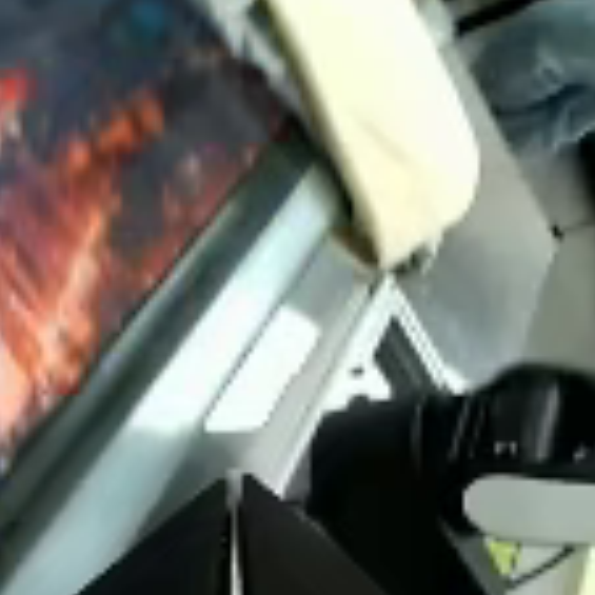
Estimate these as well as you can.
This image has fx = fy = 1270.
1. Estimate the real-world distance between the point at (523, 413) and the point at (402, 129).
31.1 centimeters
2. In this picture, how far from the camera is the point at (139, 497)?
62.4 centimeters
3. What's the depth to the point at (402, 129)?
91.4 centimeters
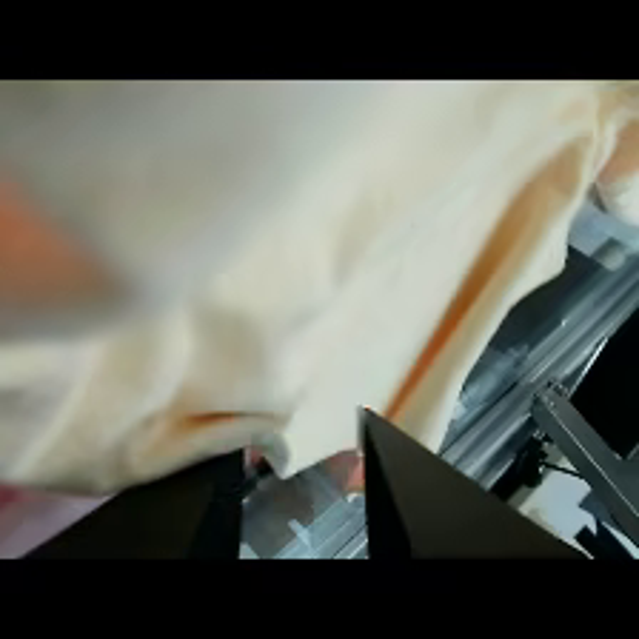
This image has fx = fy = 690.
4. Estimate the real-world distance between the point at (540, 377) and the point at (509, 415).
4.8 centimeters
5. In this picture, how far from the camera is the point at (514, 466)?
66.4 centimeters
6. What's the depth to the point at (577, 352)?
54.7 centimeters
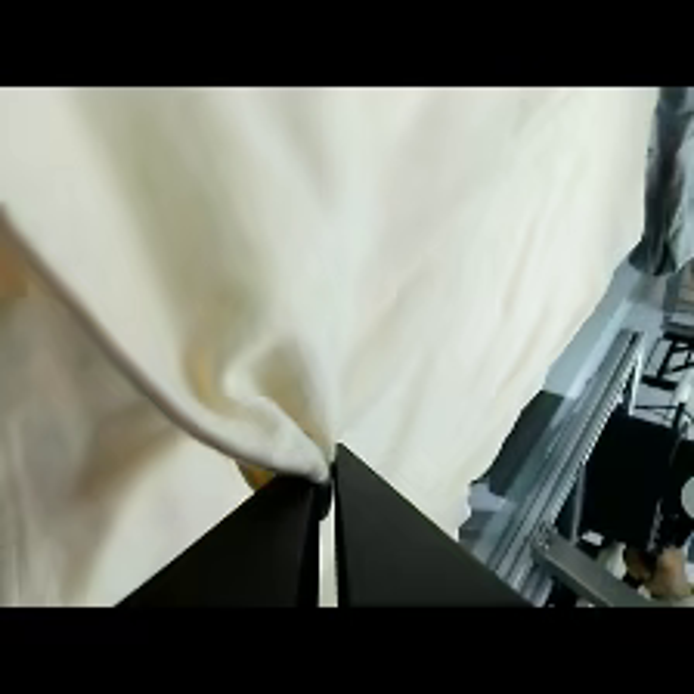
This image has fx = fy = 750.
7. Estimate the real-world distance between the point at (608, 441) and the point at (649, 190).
26.8 centimeters
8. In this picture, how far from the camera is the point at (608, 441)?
75.5 centimeters
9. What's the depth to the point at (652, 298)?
91.3 centimeters
